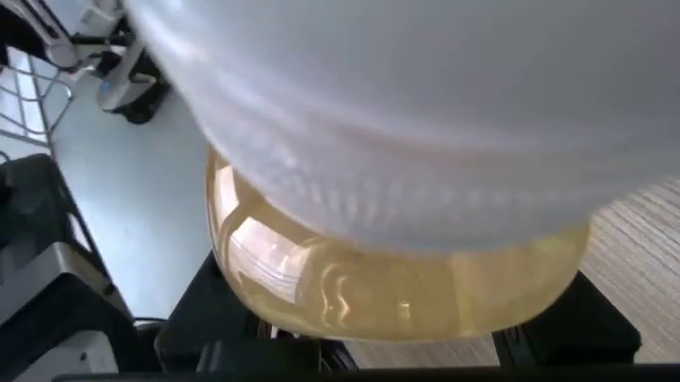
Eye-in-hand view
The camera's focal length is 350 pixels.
Prompt: Not the pixel distance, the real one: how far is the spot at (29, 114) from the spot at (26, 105)? [cm] Number only.
Response: 7

Prompt: Estimate how far from the lens the spot at (29, 114) is. [cm] Number only.
Response: 241

Prompt: Camera-to-spot at (81, 235) range? [cm] Number only.
Response: 51

Prompt: Does the spot at (26, 105) sit beyond the 100 cm mark from the camera?
Response: yes

